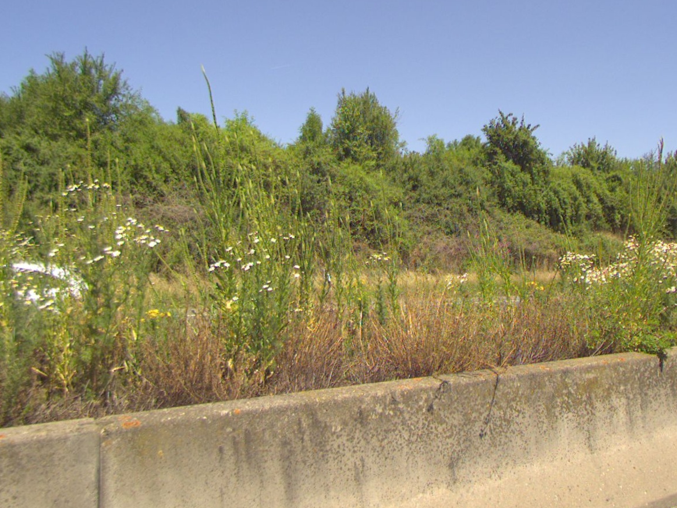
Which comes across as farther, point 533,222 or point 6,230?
point 533,222

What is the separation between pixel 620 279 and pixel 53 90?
27049 millimetres

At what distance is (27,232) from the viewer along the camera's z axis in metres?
3.06

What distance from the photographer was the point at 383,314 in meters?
3.71

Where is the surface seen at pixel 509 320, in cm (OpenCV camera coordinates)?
(110, 41, 366)

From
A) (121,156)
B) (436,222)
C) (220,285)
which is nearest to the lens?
(220,285)

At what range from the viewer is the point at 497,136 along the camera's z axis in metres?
38.4

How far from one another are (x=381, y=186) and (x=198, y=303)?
2738cm

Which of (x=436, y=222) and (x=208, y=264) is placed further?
(x=436, y=222)

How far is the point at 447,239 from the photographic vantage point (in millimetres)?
31029

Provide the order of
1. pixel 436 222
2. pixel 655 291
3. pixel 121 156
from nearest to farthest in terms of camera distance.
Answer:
pixel 655 291 < pixel 121 156 < pixel 436 222

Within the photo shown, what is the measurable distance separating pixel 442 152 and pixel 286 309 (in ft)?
120

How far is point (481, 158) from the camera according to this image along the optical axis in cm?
3798

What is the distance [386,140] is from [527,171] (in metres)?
9.89

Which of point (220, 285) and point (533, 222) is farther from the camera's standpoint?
point (533, 222)

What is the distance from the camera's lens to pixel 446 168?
112 feet

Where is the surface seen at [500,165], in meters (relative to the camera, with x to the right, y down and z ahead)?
(10.38, -5.43, 36.13)

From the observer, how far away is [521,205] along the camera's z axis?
1455 inches

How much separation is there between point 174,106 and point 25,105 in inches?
406

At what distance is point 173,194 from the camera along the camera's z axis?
25.5m

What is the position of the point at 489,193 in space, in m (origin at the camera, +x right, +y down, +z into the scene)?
(9.68, -3.72, 36.29)

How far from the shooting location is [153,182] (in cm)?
2618

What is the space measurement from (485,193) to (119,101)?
21.4 meters
